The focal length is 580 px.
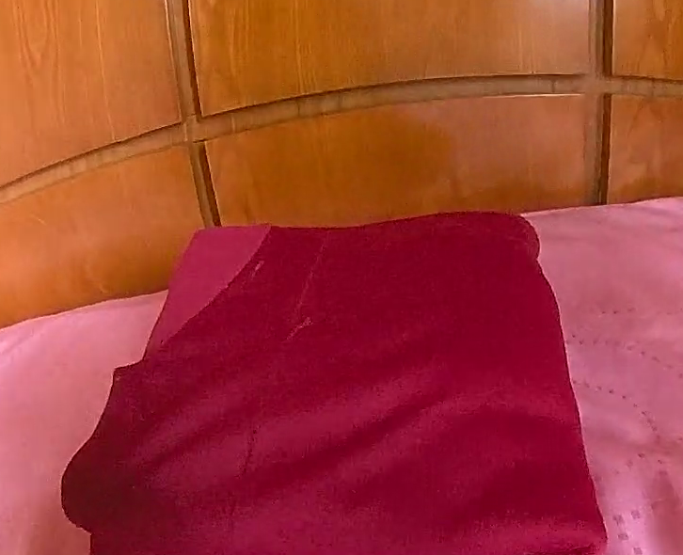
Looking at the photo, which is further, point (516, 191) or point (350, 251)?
point (516, 191)

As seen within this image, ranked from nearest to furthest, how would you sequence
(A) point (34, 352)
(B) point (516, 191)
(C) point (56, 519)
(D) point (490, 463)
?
(D) point (490, 463) → (C) point (56, 519) → (A) point (34, 352) → (B) point (516, 191)

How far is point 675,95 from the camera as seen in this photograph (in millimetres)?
525

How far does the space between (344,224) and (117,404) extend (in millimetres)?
394

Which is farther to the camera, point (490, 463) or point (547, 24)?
point (547, 24)

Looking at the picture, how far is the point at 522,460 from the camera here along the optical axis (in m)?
0.19

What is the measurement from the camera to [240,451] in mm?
200

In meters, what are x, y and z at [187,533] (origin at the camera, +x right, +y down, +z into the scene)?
(-0.058, 0.085, 0.186)

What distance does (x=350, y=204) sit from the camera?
1.921ft

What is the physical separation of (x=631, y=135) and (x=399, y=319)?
0.43 metres

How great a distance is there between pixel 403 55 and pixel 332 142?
106mm

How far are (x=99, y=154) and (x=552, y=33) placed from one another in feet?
1.50

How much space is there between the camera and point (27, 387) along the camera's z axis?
419 millimetres

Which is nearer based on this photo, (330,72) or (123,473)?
(123,473)

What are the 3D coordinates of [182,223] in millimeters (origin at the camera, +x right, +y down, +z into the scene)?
(-165, -62, 591)

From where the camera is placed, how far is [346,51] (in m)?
0.53

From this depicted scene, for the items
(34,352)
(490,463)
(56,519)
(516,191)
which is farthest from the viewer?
(516,191)

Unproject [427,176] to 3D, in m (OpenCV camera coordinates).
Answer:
(0.081, -0.102, 0.574)

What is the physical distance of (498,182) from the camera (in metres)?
0.57

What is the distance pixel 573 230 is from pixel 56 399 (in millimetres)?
441

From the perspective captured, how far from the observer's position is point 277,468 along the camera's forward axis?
195 mm

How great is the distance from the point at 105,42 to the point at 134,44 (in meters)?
0.03

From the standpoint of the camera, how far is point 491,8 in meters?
0.51
